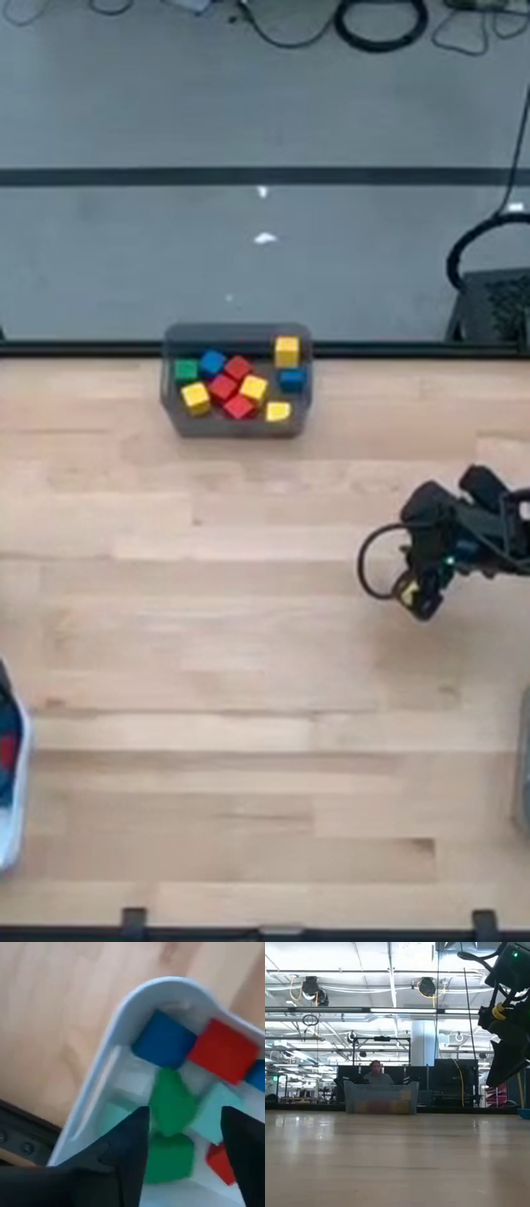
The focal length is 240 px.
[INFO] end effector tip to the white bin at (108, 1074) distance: 0.048 metres.
